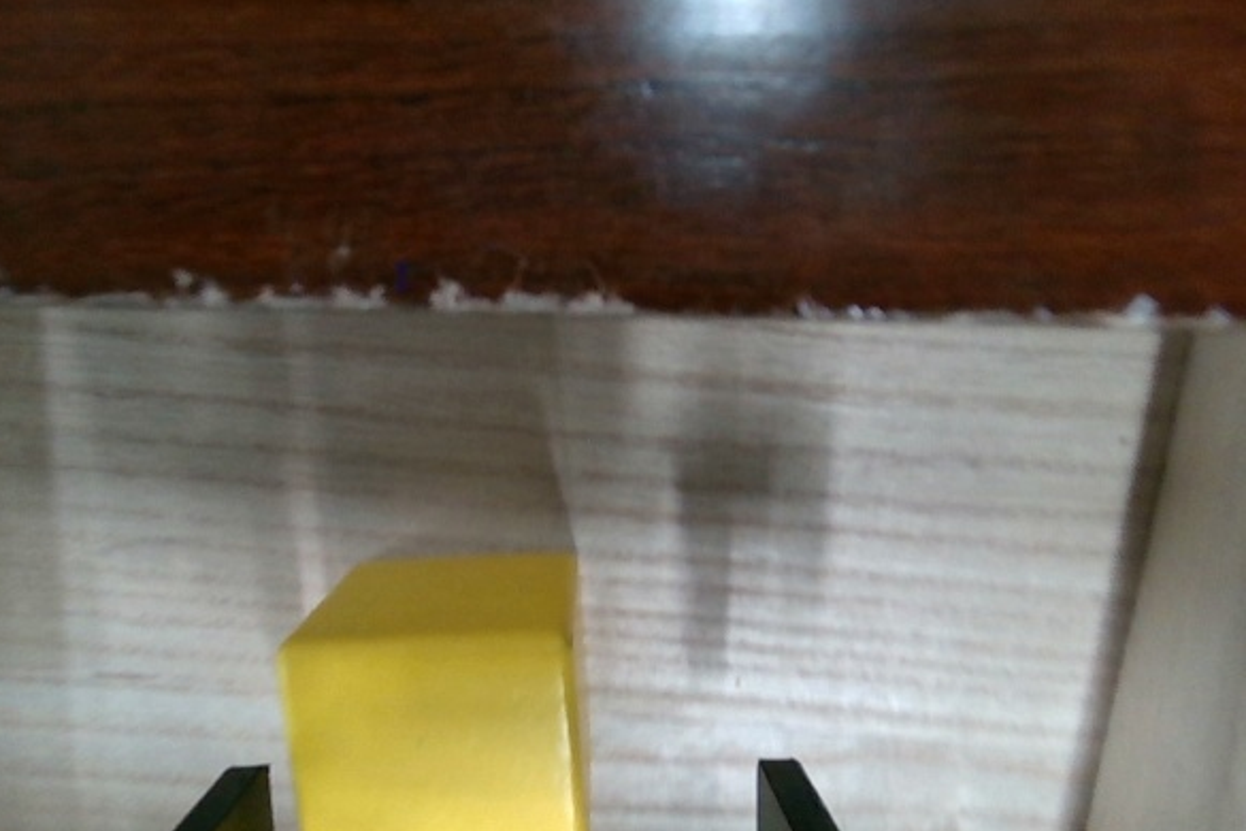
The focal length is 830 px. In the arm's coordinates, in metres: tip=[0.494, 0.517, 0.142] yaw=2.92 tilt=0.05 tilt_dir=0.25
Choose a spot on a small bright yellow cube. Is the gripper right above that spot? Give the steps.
Small bright yellow cube: at (444, 723)
Going straight down, the gripper lands at: (515, 776)
Error right in the image ≈ -0.008 m
Error up in the image ≈ 0.026 m
Image right, in the arm's axes = (cos(yaw), sin(yaw)) = (cos(2.92), sin(2.92)) = (-0.976, 0.220)
Image up, in the arm's axes = (-sin(yaw), cos(yaw)) = (-0.220, -0.976)
Move = error right × image right + error up × image up = -0.008 × (-0.976, 0.220) + 0.026 × (-0.220, -0.976) = (0.002, -0.027) m
Target = tip + move = (0.494, 0.517) + (0.002, -0.027) = (0.496, 0.490) m
Distance to move = √(0.002² + (-0.027)²) = 0.027 m
Lined up (within 0.02 m)? 0.027 ≥ 0.02, so no
